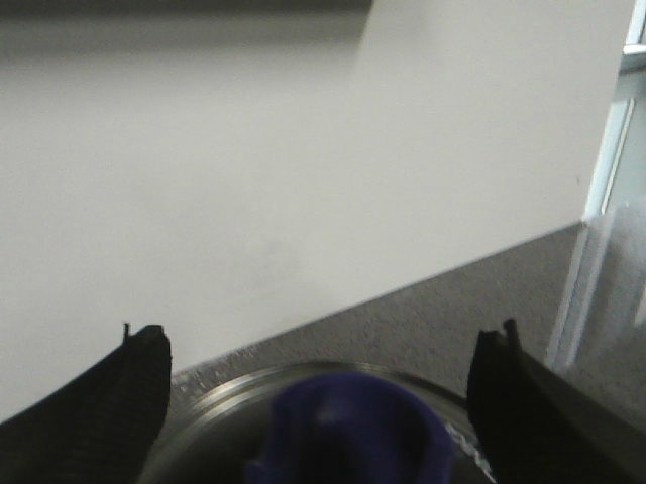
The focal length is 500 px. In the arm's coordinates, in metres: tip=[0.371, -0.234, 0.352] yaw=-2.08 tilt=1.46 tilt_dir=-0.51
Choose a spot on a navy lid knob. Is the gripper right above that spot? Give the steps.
Navy lid knob: pixel (348, 430)
Spot straight below the gripper: below the picture
Offset right in the picture ≈ 0.011 m
Offset up in the picture ≈ 0.025 m
Picture right, in the arm's axes = (cos(yaw), sin(yaw)) = (cos(-2.08), sin(-2.08)) = (-0.487, -0.873)
Picture up, in the arm's axes = (-sin(yaw), cos(yaw)) = (0.873, -0.487)
Move = offset right × picture right + offset up × picture up = 0.011 × (-0.487, -0.873) + 0.025 × (0.873, -0.487) = (0.016, -0.022) m
Target = tip + move = (0.371, -0.234) + (0.016, -0.022) = (0.387, -0.256) m
Length of the move = √(0.016² + (-0.022)²) = 0.027 m
Lined up (within 0.02 m)? 0.027 ≥ 0.02, so no
